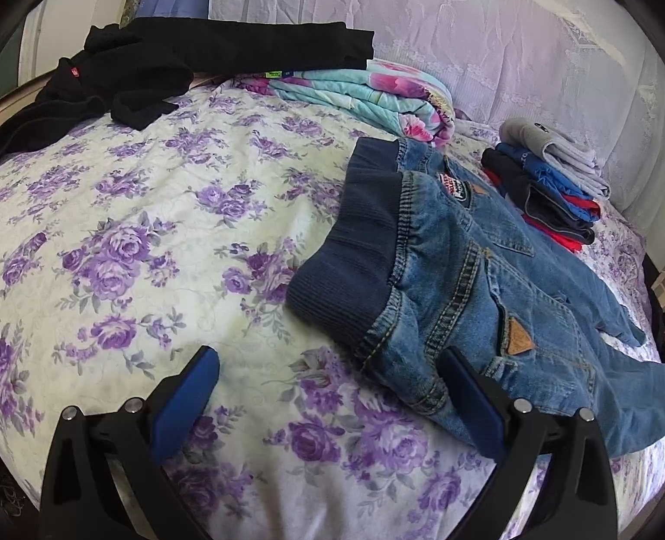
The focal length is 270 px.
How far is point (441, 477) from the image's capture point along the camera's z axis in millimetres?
82

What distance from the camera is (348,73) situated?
382mm

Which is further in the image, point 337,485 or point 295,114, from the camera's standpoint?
point 295,114

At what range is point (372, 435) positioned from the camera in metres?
0.091

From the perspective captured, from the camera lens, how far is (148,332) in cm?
9.2

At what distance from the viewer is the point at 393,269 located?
135 mm

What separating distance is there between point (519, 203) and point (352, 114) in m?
0.333

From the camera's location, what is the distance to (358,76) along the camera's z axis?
0.378 metres

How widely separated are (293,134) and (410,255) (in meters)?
0.234

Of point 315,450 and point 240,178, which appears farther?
point 240,178

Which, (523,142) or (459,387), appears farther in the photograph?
(523,142)

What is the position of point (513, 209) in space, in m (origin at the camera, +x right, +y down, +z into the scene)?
(0.240, -0.081, 0.287)

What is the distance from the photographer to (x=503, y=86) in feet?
1.797

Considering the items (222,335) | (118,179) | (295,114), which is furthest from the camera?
(295,114)

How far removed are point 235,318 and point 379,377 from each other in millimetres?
66

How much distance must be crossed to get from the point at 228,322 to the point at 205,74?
528 millimetres

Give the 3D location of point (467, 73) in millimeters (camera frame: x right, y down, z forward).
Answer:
(412, -600, 568)

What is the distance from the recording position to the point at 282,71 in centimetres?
39.6

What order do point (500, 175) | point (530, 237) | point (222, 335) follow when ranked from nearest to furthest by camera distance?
point (222, 335), point (530, 237), point (500, 175)

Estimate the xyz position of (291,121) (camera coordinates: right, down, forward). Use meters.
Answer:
(-0.056, -0.205, 0.324)

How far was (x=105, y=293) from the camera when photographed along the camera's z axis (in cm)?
9.4

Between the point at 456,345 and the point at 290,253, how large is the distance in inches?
3.90

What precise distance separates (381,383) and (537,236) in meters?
0.325
